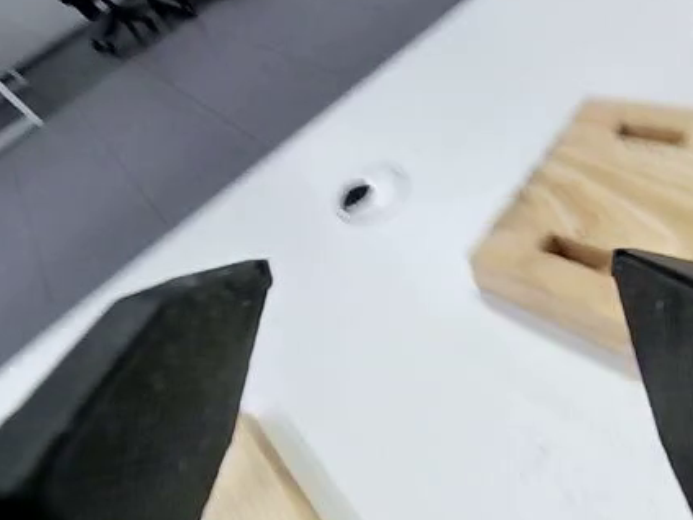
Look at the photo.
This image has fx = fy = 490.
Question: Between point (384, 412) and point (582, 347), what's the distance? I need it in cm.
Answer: 9.6 cm

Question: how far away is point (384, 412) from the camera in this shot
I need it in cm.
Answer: 23.6 cm

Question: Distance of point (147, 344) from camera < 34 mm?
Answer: No

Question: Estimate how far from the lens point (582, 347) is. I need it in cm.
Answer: 21.0 cm

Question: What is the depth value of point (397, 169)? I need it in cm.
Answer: 34.0 cm

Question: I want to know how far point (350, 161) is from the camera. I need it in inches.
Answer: 14.3 in

